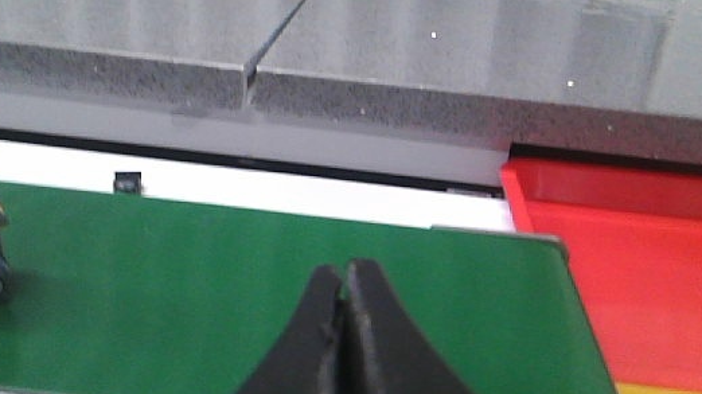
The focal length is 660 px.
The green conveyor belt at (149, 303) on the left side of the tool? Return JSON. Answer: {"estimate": true}
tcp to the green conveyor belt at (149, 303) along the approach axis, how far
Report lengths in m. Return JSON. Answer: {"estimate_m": 0.16}
